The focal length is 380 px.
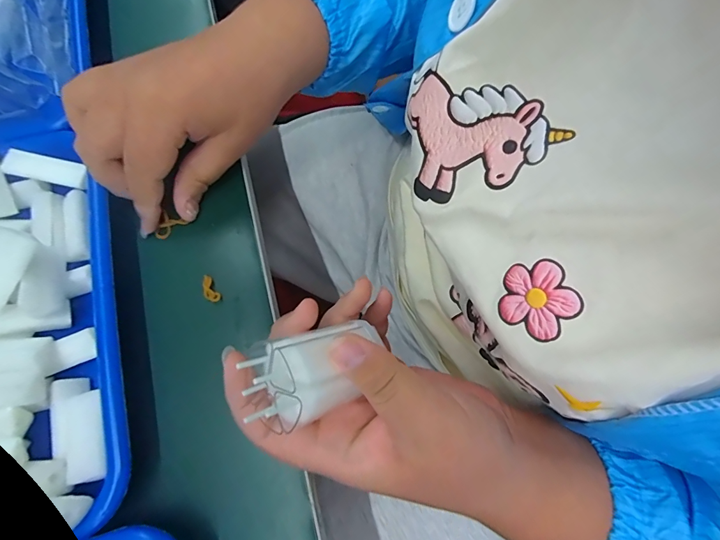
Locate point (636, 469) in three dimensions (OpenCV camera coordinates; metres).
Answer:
(0.150, 0.108, 0.207)

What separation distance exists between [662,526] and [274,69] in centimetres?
33.4

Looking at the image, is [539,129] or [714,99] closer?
[714,99]

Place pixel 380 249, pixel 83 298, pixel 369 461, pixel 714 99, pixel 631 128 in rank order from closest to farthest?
pixel 714 99
pixel 631 128
pixel 369 461
pixel 83 298
pixel 380 249

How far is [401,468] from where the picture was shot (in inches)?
6.82

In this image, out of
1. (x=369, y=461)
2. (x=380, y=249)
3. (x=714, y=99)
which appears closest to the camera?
(x=714, y=99)

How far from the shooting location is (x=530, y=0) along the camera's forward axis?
15.7 cm

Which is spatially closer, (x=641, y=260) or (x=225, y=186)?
(x=641, y=260)

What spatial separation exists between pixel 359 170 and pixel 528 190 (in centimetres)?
25.2

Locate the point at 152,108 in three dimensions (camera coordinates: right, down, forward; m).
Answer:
(-0.113, -0.088, 0.208)

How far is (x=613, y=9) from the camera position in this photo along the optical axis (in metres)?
0.16

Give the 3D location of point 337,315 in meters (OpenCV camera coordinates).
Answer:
(-0.012, 0.025, 0.216)

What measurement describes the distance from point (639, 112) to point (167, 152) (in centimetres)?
23.5

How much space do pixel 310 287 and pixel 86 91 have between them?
1.006 feet

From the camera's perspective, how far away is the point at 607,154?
0.16m

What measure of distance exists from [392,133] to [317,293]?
212 mm

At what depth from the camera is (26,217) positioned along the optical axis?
25.7cm

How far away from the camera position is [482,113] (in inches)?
7.48

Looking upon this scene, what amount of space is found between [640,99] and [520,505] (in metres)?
0.18

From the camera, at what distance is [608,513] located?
193mm

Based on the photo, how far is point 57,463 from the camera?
0.637ft

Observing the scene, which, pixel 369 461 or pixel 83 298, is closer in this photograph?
pixel 369 461

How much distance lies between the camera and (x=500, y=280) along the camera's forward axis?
0.608ft
